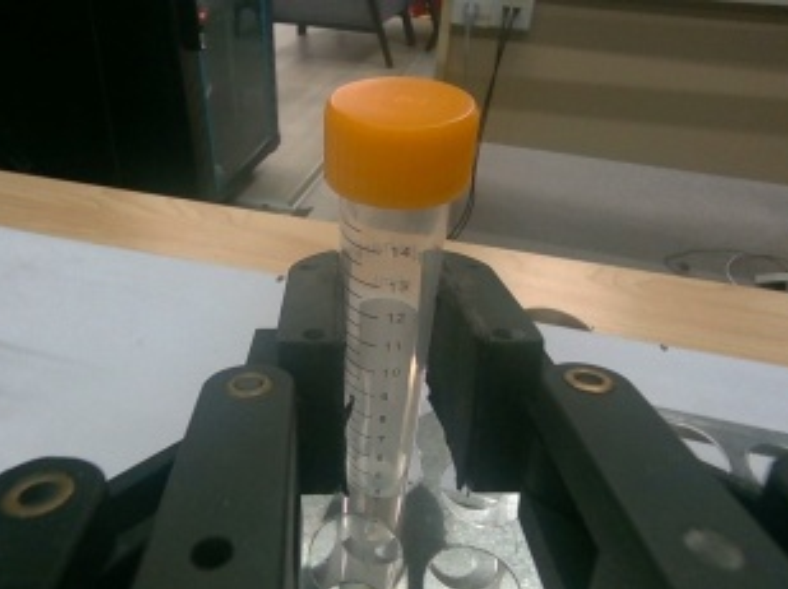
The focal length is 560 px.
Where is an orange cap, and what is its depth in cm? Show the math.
Location: (401, 121)
Opposite edges: (325, 142), (473, 142)
Size in pixels = 473 − 325 = 148 px
True size ≈ 1.8 cm
Distance = focal length × true size ÷ size in pixels = 560 × 1.8 ÷ 148 = 6.8 cm
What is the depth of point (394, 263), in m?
0.07
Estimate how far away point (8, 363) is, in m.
0.26
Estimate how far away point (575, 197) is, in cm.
190.0
